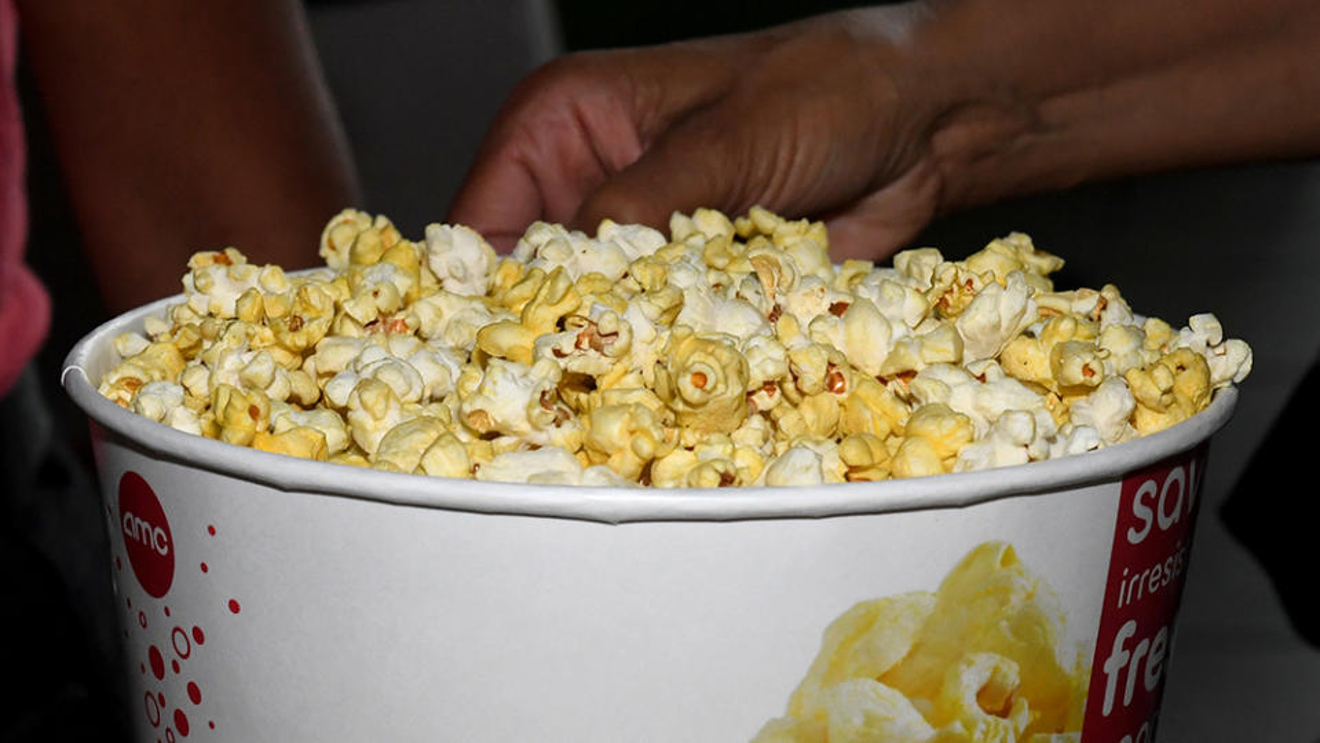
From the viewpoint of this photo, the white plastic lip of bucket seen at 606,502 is 36.9 cm away.
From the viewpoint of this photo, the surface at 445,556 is 37.9 cm away.
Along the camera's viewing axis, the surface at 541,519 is 37.4 cm out.
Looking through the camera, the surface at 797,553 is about 37.7 cm away.
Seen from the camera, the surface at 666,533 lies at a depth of 37.4 cm.
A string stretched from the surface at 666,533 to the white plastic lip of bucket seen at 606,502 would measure 1.3 cm.
